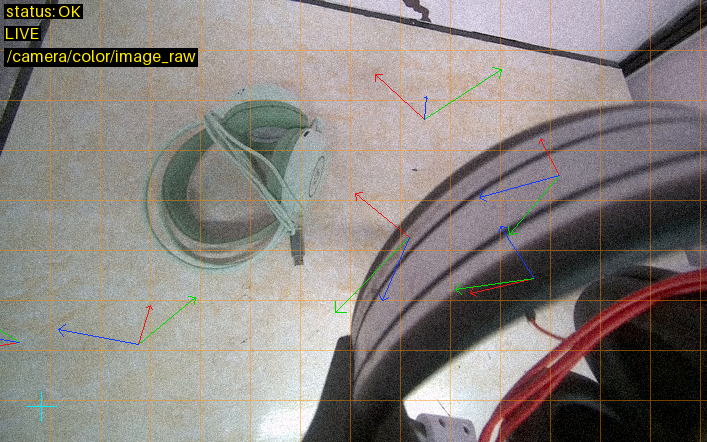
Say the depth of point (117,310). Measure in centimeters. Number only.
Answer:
28.0
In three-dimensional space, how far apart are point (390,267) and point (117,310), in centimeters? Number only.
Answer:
36.5
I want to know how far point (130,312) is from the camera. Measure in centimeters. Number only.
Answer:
28.2
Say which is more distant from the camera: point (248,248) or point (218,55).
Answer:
point (218,55)
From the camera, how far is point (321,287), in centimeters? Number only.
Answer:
33.2
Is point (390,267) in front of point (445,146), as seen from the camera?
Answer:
Yes
